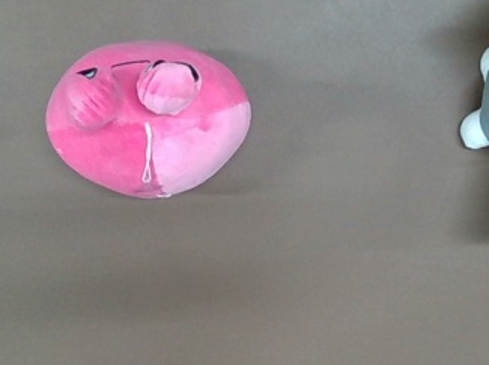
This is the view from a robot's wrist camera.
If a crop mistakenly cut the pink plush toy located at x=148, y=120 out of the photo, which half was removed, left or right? left
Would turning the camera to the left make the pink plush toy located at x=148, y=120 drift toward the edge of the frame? no
